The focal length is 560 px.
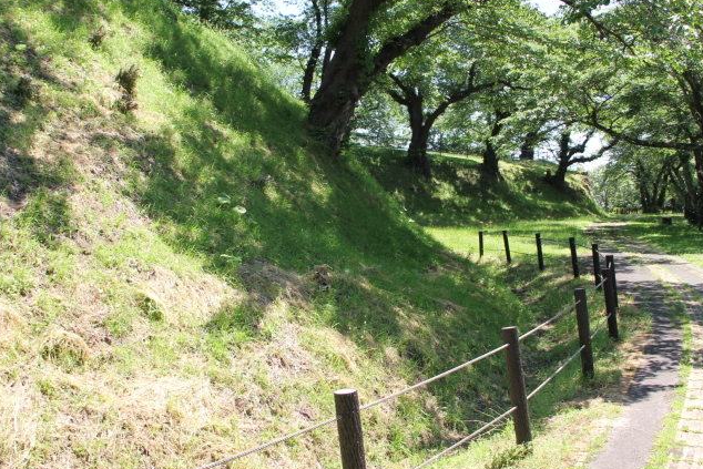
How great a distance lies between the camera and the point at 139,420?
4446mm

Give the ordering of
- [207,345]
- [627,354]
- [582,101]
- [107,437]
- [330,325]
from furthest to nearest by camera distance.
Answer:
1. [582,101]
2. [627,354]
3. [330,325]
4. [207,345]
5. [107,437]

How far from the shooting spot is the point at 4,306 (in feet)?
15.6

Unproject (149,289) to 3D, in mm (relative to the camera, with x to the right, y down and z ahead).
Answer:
(-2090, 571, 5739)

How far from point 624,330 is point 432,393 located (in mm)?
4530

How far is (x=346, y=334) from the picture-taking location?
22.9 feet

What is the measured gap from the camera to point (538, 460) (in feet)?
16.3

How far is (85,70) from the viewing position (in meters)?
8.76

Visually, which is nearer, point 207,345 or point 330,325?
point 207,345

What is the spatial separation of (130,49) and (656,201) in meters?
61.5

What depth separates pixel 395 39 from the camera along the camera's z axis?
46.8ft

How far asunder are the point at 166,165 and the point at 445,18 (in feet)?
28.5

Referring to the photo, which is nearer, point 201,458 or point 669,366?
point 201,458

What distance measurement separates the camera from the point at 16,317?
4.72 metres

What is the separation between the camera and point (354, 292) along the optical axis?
805 centimetres

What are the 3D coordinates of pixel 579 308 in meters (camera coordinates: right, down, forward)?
(2.77, 0.90, 6.80)

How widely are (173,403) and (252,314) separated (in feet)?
5.61

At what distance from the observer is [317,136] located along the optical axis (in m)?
13.8

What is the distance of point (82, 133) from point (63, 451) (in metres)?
4.81

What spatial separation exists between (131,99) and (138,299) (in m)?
4.51

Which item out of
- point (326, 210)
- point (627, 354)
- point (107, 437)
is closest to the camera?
point (107, 437)

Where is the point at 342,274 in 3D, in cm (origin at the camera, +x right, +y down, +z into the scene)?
(-14, 60, 838)

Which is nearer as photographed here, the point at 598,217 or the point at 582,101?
the point at 582,101
